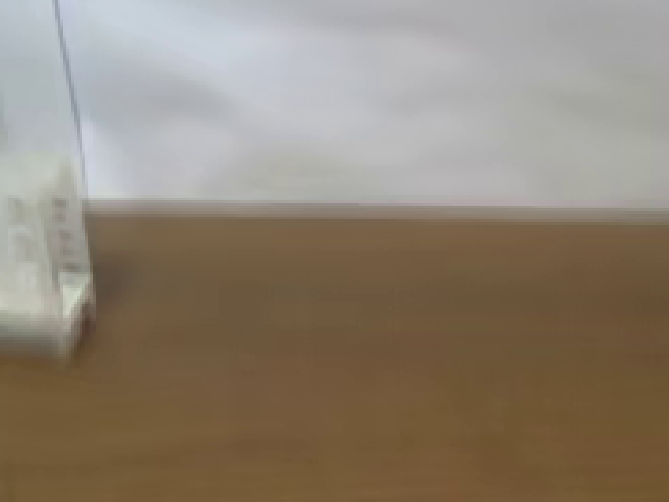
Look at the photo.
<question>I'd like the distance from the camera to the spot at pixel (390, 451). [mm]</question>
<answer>399 mm</answer>
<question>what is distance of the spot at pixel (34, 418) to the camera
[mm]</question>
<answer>429 mm</answer>
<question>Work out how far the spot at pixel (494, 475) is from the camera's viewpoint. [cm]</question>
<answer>38.1 cm</answer>
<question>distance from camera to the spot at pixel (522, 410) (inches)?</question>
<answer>16.7 in</answer>
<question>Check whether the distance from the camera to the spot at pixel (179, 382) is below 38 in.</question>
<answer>yes</answer>
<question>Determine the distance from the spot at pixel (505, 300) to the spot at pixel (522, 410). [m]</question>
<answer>0.108 m</answer>
